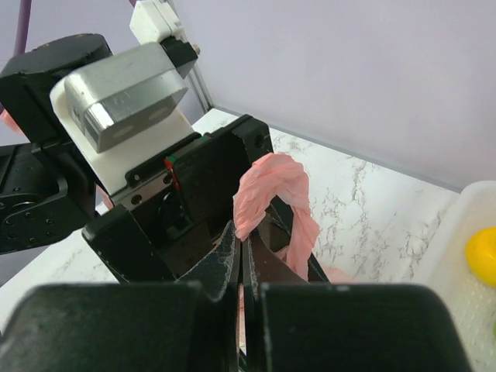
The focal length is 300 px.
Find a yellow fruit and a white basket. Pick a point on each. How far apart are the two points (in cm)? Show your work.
Yellow fruit: at (481, 246), depth ≈ 38.4 cm
White basket: at (443, 270), depth ≈ 37.4 cm
Gap in the image plane ≈ 6.3 cm
Depth gap = 38.4 - 37.4 = 1.0 cm
Straight-line distance = √(gap in the image plane² + depth gap²) = √(6.3² + 1.0²) = 6.4 cm
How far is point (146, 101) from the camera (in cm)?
12.2
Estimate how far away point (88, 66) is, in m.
0.117
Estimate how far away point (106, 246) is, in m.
0.135
